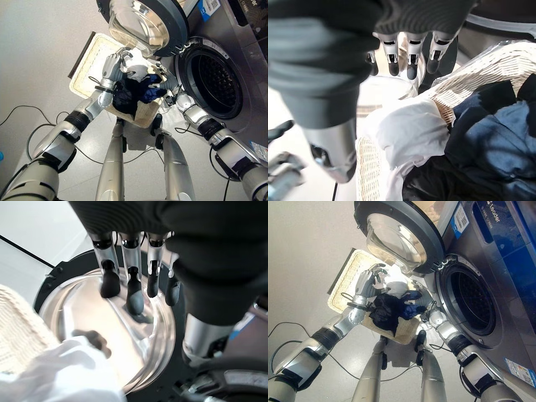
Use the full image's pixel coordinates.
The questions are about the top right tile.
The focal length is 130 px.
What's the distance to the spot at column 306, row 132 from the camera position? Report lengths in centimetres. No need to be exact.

It's about 6 cm away.

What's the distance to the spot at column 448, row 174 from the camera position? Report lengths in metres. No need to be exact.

Somewhere near 0.20 m.

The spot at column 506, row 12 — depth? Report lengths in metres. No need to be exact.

Close to 0.25 m.

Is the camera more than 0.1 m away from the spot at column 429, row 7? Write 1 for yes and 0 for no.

0

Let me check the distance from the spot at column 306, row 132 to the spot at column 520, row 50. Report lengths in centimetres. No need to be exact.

That's roughly 27 cm.

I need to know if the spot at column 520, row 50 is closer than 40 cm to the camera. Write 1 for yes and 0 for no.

1

